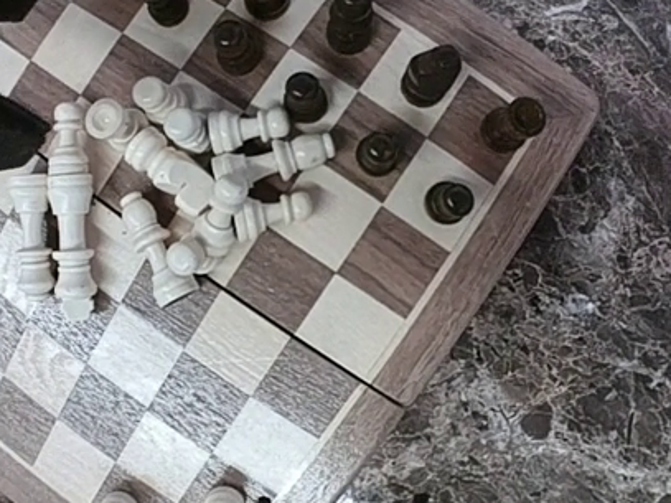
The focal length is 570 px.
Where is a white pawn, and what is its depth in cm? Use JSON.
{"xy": [231, 129], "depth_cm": 18.9}
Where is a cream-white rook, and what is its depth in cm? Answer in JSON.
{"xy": [70, 190], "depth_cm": 18.8}
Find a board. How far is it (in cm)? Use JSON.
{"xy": [261, 385], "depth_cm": 20.6}
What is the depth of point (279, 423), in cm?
20.6
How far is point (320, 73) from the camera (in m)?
0.203
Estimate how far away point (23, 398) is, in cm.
20.7
